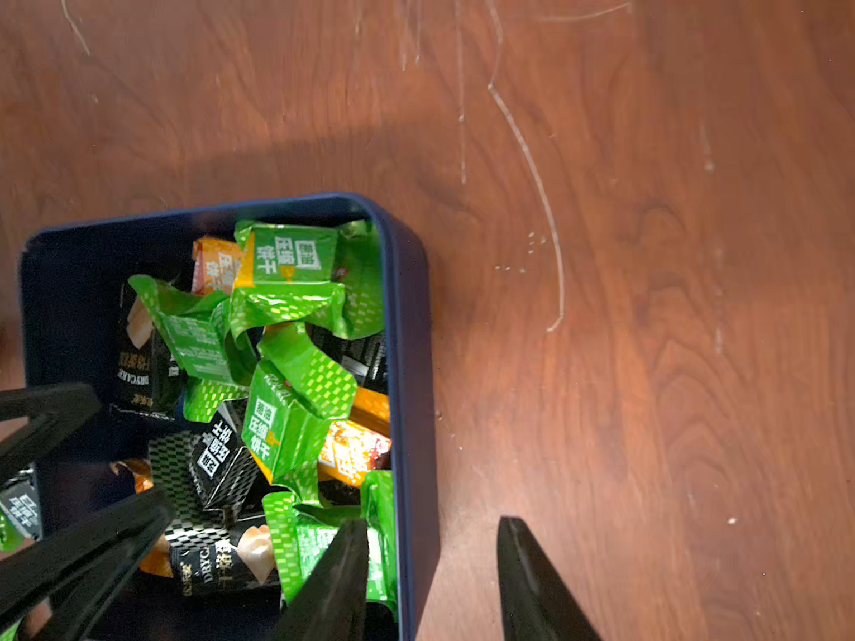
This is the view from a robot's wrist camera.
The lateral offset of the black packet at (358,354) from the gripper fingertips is 3.9 centimeters left.
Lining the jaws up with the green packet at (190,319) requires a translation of 11.8 centimeters left and 1.3 centimeters up.
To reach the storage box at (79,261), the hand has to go left.
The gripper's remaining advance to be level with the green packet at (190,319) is 9.7 centimeters.
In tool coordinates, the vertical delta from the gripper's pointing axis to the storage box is 2.9 centimeters up.
